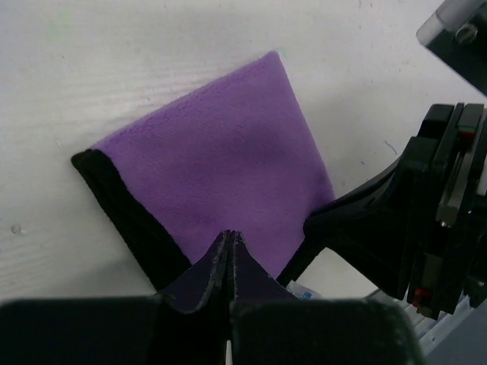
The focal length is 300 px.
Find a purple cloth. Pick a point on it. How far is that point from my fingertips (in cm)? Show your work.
Where the fingertips would meet: pixel (232, 234), depth: about 14.8 cm
Purple cloth: pixel (225, 159), depth: about 18.7 cm
Forward = object depth - fingertip depth = 18.7 - 14.8 = 3.9 cm
Right of the fingertips: about -0.6 cm
Down from the fingertips: about -4.1 cm
Total distance = sqrt(forward^2 + right^2 + down^2) = sqrt(3.9^2 + (-0.6)^2 + (-4.1)^2) = 5.7 cm
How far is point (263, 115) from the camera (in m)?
0.20
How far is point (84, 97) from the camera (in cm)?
15.6
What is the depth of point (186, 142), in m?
0.17
